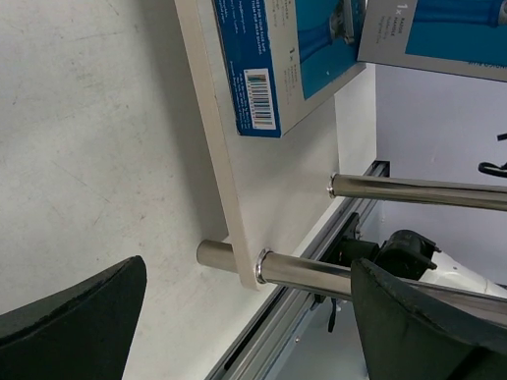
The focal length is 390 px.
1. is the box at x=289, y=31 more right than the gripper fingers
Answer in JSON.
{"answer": true}
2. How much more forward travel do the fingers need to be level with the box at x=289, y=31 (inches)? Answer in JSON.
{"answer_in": 6.2}
